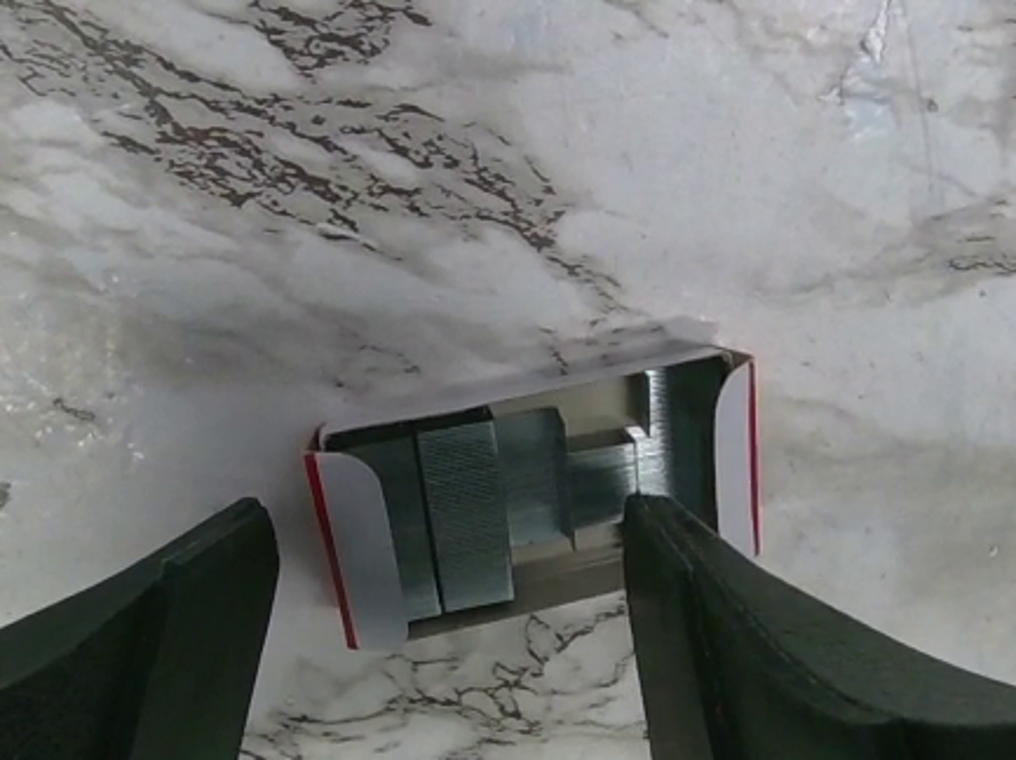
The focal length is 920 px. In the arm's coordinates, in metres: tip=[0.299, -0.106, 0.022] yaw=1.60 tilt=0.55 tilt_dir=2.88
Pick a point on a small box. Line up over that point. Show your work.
Small box: pixel (470, 507)
Spot straight below the gripper: (443, 503)
Error right in the image ~ 0.004 m
Error up in the image ~ -0.001 m
Image right, in the arm's axes = (cos(yaw), sin(yaw)) = (cos(1.60), sin(1.60)) = (-0.029, 1.000)
Image up, in the arm's axes = (-sin(yaw), cos(yaw)) = (-1.000, -0.029)
Move = error right * image right + error up * image up = 0.004 * (-0.029, 1.000) + (-0.001) * (-1.000, -0.029) = (0.001, 0.004) m
Target = tip + move = (0.299, -0.106) + (0.001, 0.004) = (0.300, -0.102) m
Distance to move = sqrt(0.001**2 + 0.004**2) = 0.004 m
Lined up before moving (within 0.02 m)? 0.004 < 0.02, so yes
